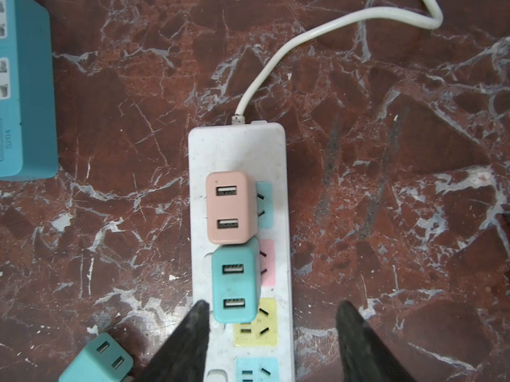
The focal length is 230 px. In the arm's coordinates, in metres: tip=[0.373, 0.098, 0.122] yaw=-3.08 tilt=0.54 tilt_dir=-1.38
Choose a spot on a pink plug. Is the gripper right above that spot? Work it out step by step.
Pink plug: pixel (229, 208)
Where the gripper would land: (275, 258)
Error right in the picture ~ -0.025 m
Error up in the picture ~ 0.039 m
Picture right, in the arm's axes = (cos(yaw), sin(yaw)) = (cos(-3.08), sin(-3.08)) = (-0.998, -0.062)
Picture up, in the arm's axes = (-sin(yaw), cos(yaw)) = (0.062, -0.998)
Move = error right * picture right + error up * picture up = -0.025 * (-0.998, -0.062) + 0.039 * (0.062, -0.998) = (0.027, -0.037) m
Target = tip + move = (0.373, 0.098) + (0.027, -0.037) = (0.400, 0.061) m
Length of the move = sqrt(0.027**2 + (-0.037)**2) = 0.046 m
Lined up (within 0.02 m)? 0.046 >= 0.02, so no
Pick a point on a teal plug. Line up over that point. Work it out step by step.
Teal plug: pixel (235, 282)
Where the gripper would land: (275, 258)
Error right in the picture ~ -0.021 m
Error up in the picture ~ -0.002 m
Picture right, in the arm's axes = (cos(yaw), sin(yaw)) = (cos(-3.08), sin(-3.08)) = (-0.998, -0.062)
Picture up, in the arm's axes = (-sin(yaw), cos(yaw)) = (0.062, -0.998)
Move = error right * picture right + error up * picture up = -0.021 * (-0.998, -0.062) + (-0.002) * (0.062, -0.998) = (0.021, 0.003) m
Target = tip + move = (0.373, 0.098) + (0.021, 0.003) = (0.394, 0.101) m
Length of the move = sqrt(0.021**2 + 0.003**2) = 0.021 m
Already lined up (within 0.02 m)? 0.021 >= 0.02, so no
